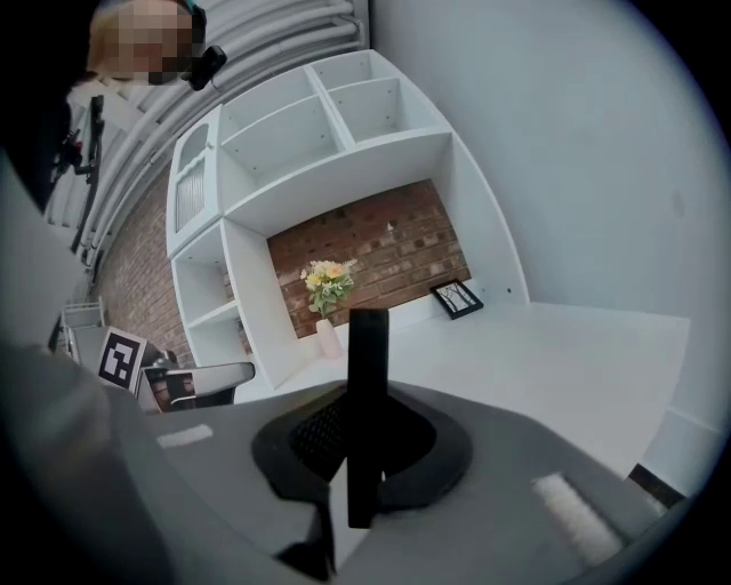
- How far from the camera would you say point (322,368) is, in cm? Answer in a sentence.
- Along the camera's viewing axis, point (322,368) is 44.9 cm out.
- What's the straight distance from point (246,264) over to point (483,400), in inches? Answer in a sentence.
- In the real scene, point (246,264) and point (483,400) are separated by 23.9 in, point to point.
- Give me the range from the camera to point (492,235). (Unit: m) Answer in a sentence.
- The depth of point (492,235) is 0.390 m.
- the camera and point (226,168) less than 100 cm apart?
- yes
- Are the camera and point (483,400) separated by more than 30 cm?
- no
